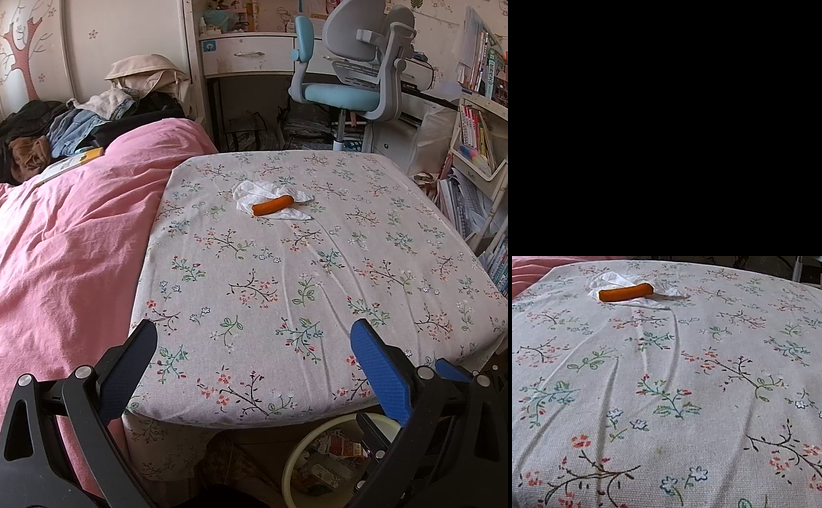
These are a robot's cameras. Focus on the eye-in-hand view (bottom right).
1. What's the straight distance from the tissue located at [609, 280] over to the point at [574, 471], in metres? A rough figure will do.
0.30
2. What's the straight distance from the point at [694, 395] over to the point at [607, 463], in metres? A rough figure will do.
0.07
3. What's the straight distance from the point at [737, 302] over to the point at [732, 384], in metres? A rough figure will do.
0.19
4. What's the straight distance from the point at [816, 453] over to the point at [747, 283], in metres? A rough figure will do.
0.35
